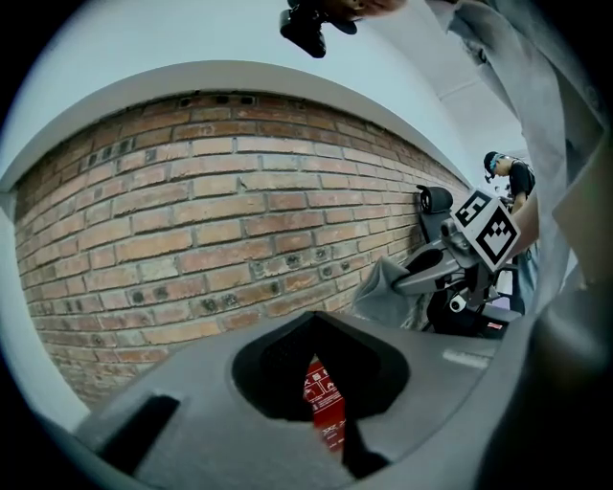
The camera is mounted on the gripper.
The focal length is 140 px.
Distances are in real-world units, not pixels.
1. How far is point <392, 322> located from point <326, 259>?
281 mm
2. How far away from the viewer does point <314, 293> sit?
442 mm
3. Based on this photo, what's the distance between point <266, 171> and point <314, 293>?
389 mm
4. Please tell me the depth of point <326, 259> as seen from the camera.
458 mm
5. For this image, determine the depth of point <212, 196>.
311 mm
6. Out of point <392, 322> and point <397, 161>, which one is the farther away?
Point <397, 161>
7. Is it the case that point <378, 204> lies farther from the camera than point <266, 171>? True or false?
True
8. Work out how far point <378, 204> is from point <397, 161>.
343 mm
